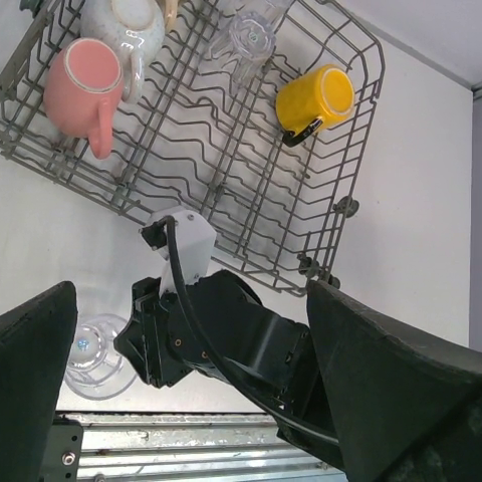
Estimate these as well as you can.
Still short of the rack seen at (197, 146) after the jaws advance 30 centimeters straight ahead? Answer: yes
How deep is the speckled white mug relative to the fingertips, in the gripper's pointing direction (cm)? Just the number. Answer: 37.2
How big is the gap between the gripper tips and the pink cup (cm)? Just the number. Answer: 30.5
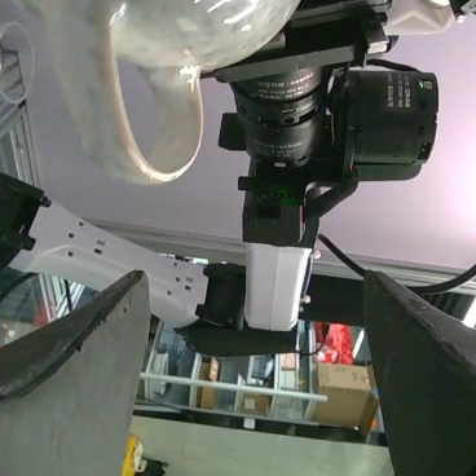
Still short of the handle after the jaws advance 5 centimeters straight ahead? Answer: no
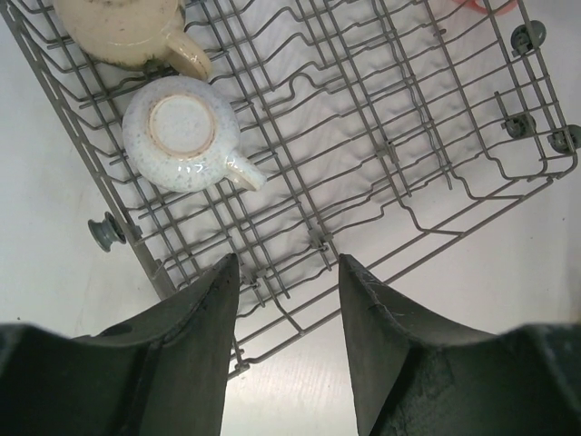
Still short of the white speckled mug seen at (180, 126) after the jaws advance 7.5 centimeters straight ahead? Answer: yes
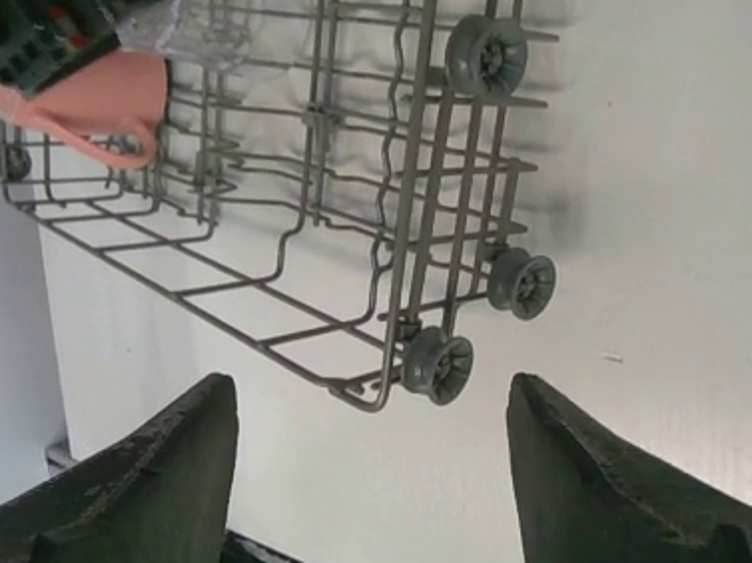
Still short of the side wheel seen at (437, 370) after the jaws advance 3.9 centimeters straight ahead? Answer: yes
